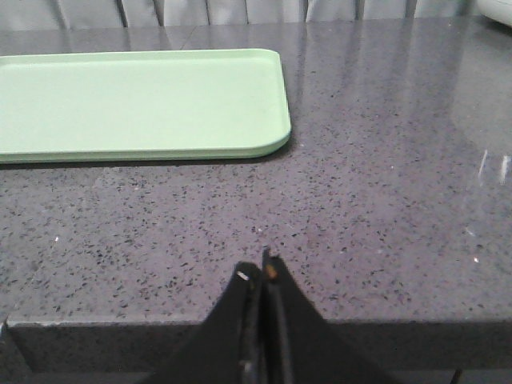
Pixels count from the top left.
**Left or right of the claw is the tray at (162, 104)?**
left

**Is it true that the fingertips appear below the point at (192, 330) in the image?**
no

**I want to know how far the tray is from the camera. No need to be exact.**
382 mm

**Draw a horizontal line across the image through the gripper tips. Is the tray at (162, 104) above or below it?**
above

